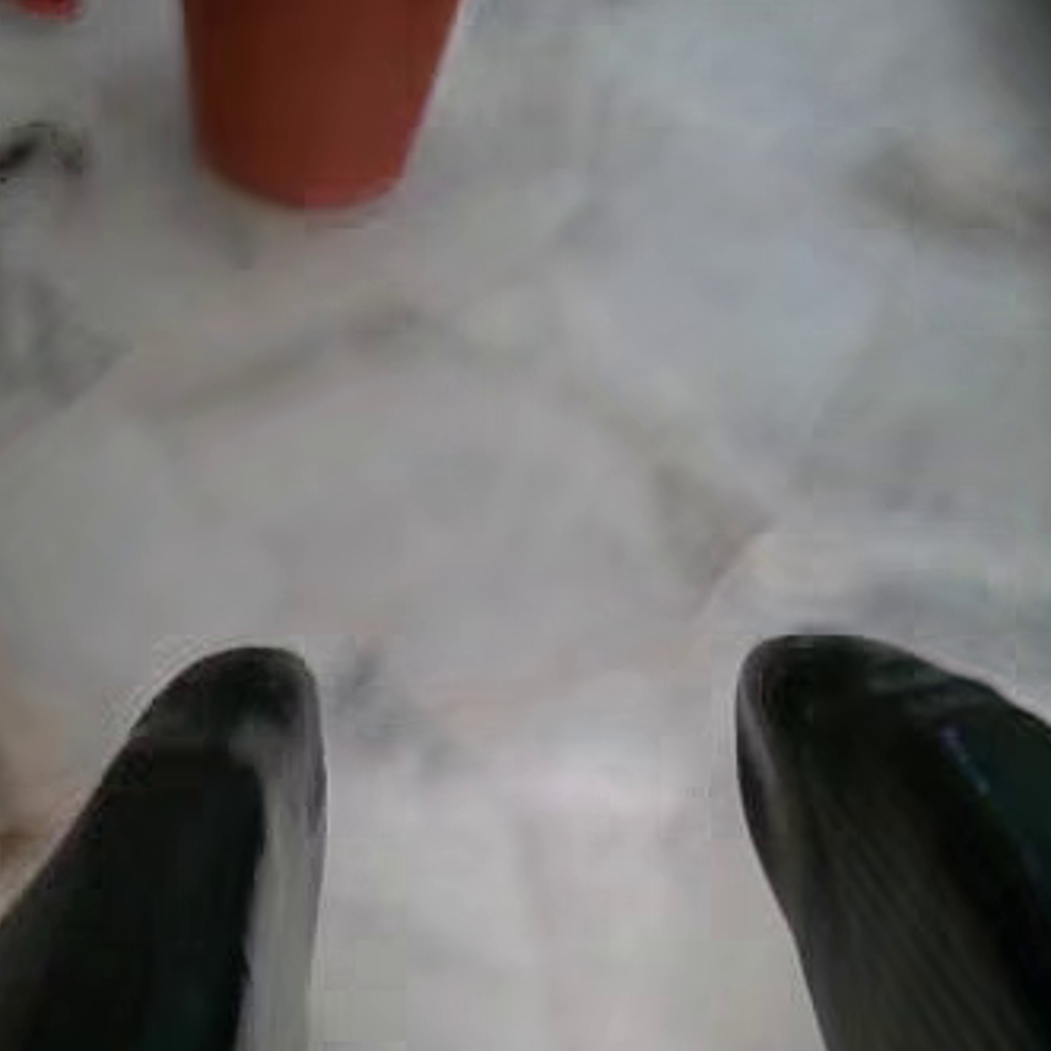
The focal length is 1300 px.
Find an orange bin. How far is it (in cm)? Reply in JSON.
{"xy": [322, 49], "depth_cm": 91.6}
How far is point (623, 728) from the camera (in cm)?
87.4
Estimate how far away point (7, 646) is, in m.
0.841
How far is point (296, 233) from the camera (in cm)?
106.2
